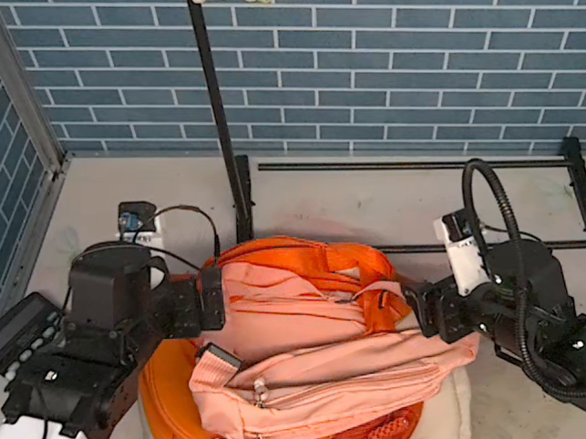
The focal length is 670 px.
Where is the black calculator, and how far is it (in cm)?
(30, 342), 96.4 cm
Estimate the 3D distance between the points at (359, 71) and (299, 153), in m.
0.23
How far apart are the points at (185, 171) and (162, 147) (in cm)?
7.3
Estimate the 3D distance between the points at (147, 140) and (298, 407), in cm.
73.7
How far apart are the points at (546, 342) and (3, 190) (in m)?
0.91
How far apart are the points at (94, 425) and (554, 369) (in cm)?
40.1
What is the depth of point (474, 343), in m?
0.76
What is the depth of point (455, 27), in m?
1.06
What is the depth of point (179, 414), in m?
0.69
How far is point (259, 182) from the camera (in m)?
1.21
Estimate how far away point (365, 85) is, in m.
1.15
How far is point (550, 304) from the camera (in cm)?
63.3
